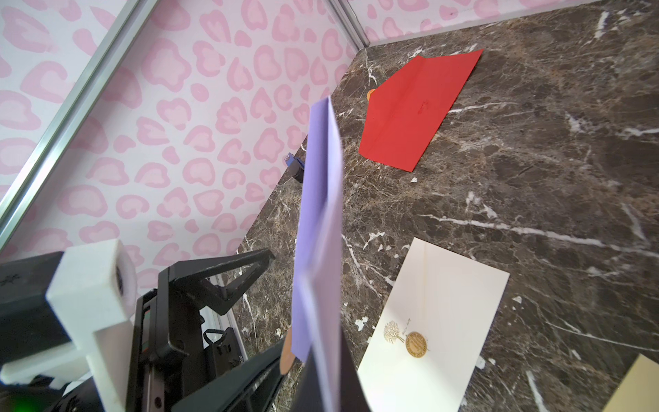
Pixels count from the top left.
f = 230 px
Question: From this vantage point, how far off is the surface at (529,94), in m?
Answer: Maybe 0.302 meters.

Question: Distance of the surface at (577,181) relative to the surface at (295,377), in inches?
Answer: About 16.9 inches, straight-line.

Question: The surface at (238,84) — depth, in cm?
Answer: 55.3 centimeters or so.

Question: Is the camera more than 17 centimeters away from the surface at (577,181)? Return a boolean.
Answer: true

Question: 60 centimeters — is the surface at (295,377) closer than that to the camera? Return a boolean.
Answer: true

